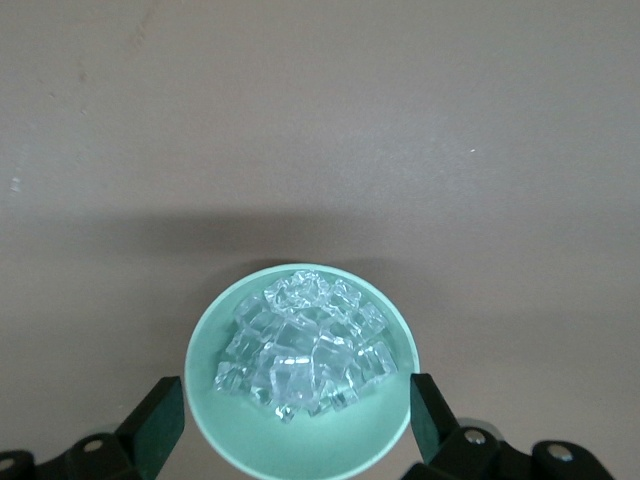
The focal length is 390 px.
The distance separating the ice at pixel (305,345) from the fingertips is 74 mm.
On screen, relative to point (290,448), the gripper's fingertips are higher.
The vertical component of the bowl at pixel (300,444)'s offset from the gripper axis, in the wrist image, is 76 mm down.
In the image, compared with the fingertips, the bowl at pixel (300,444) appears lower.
